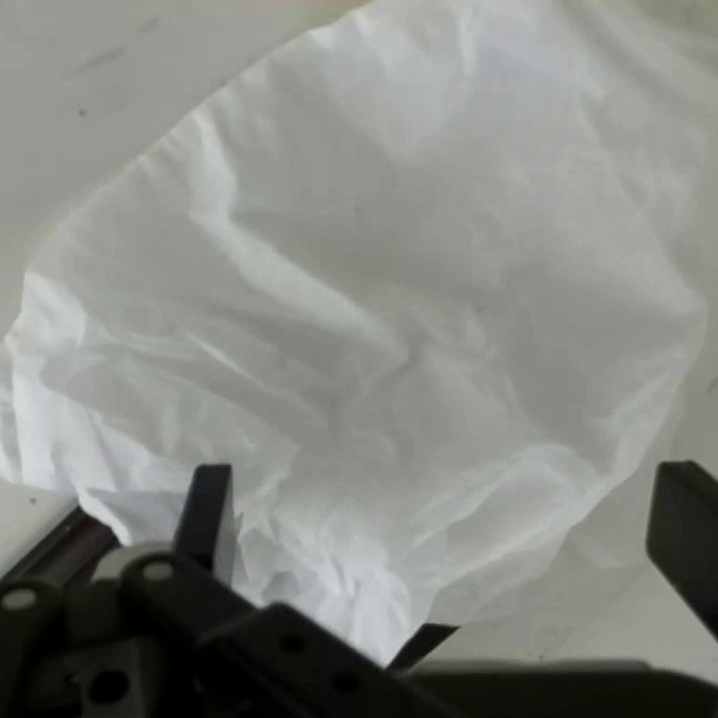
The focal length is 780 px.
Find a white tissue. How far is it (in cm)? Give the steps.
Location: (363, 305)
Edge pixels: (133, 163), (651, 440)
Apparent size = √((651 - 133)² + (440 - 163)²) = 587 px
Actual size ≈ 13.4 cm
Distance = focal length · actual size / apparent size = 780 · 13.4 / 587 = 17.8 cm
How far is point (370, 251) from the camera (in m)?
0.176
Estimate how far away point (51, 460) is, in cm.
17.5
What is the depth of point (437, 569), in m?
0.174
